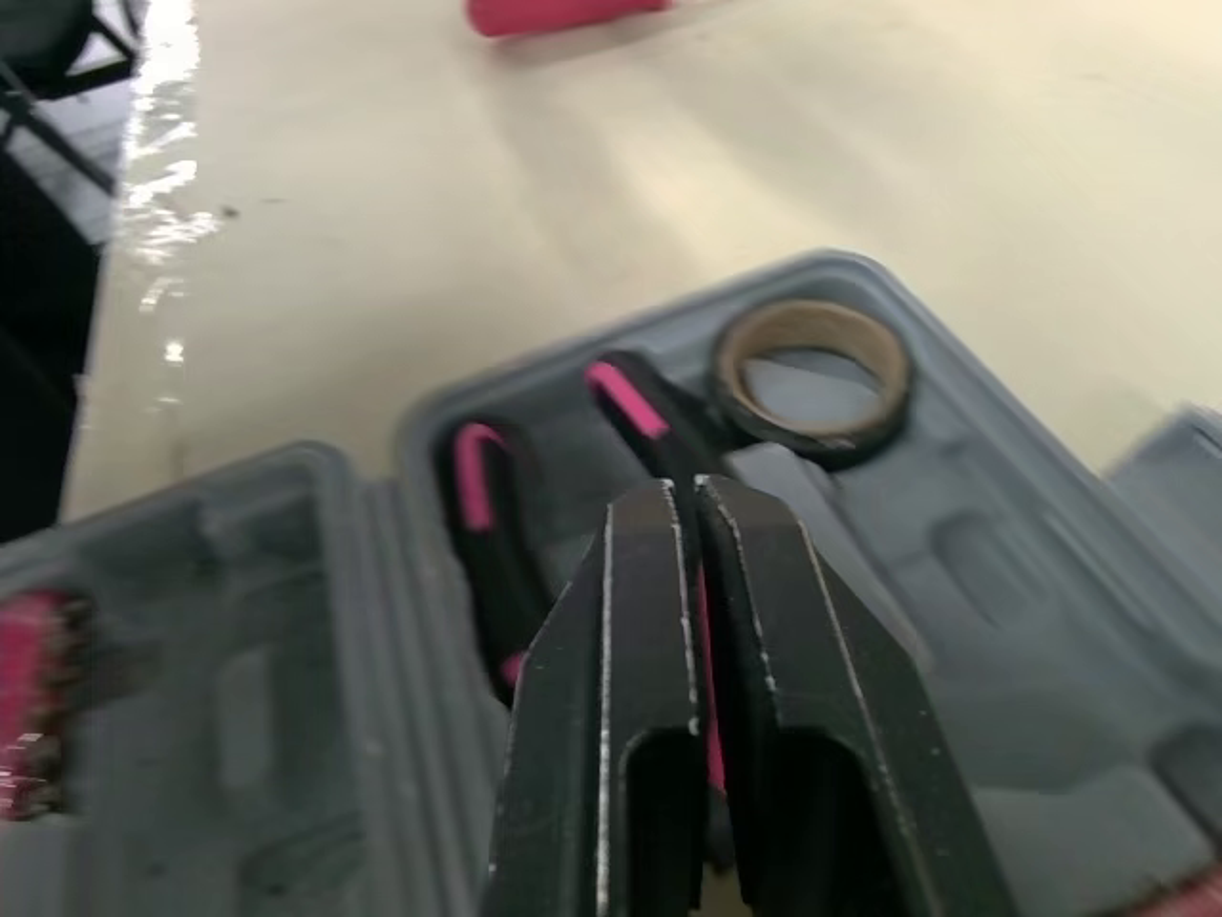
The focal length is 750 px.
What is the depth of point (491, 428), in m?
0.158
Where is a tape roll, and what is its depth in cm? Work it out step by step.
Position in the image: (791, 323)
Edges: (720, 337), (904, 416)
Apparent span = √((904 − 720)² + (416 − 337)²) = 200 px
True span ≈ 4.1 cm
Depth = focal length × true span ÷ apparent span = 750 × 4.1 ÷ 200 = 15.4 cm
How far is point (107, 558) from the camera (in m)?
0.154
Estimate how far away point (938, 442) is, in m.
0.145
